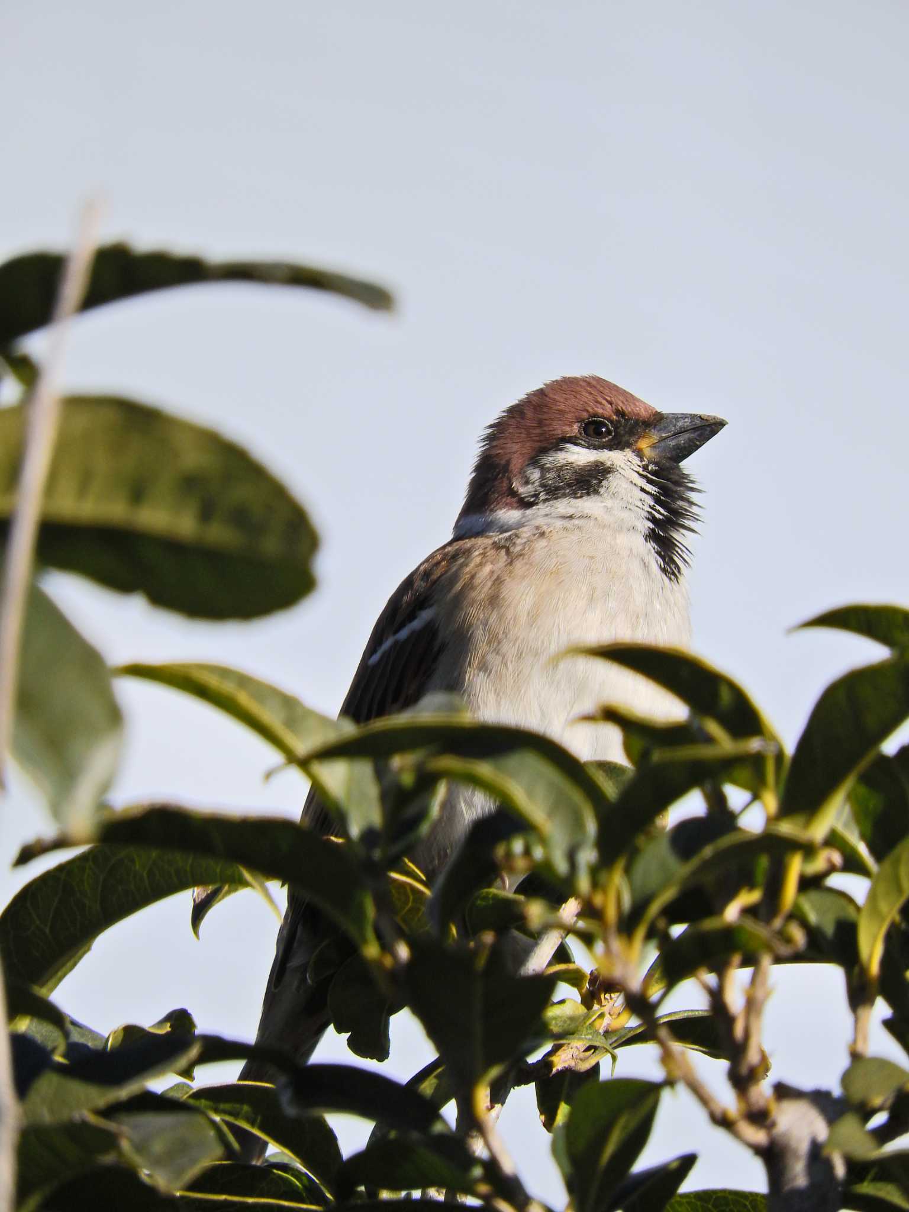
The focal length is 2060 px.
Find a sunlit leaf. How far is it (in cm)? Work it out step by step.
Position in the image: (65, 715)
Opposite edges: (0, 410), (80, 831)
Size in pixels = √((80 - 0)² + (831 - 410)²) = 429 px
True size ≈ 6.0 cm
Distance from the camera = focal length · true size / size in pixels = 2060 · 6.0 / 429 = 28.8 cm
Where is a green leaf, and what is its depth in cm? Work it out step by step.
Position in the image: (255, 852)
Opposite edges: (33, 845), (367, 892)
Size in pixels = √((367 - 33)² + (892 - 845)²) = 337 px
True size ≈ 5.0 cm
Distance from the camera = focal length · true size / size in pixels = 2060 · 5.0 / 337 = 30.6 cm
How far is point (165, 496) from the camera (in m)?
0.289
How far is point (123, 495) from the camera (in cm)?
28.9
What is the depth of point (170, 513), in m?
0.289
